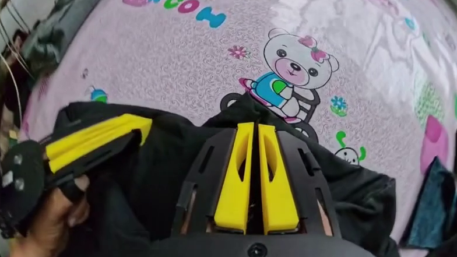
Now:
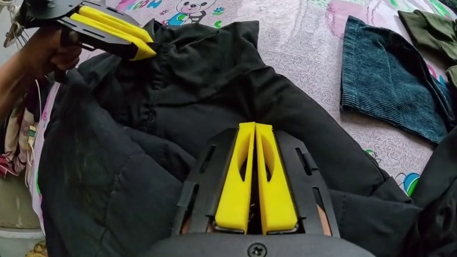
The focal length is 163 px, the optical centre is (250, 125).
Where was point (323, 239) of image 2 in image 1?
on the gripper
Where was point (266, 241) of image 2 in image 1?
on the gripper
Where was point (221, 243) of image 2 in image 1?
on the gripper
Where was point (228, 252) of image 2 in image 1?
on the gripper
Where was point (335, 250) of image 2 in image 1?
on the gripper
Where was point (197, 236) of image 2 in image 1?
on the gripper
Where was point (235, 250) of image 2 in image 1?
on the gripper
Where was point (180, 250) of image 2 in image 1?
on the gripper
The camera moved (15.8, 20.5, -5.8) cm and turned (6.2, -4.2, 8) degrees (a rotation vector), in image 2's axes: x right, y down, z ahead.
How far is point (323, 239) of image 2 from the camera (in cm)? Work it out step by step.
Same point in image 1: it moves with the camera, so can't triangulate
Depth by eye: about 4.5 cm
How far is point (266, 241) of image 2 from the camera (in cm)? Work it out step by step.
Same point in image 1: it moves with the camera, so can't triangulate
Depth by eye: about 4.6 cm
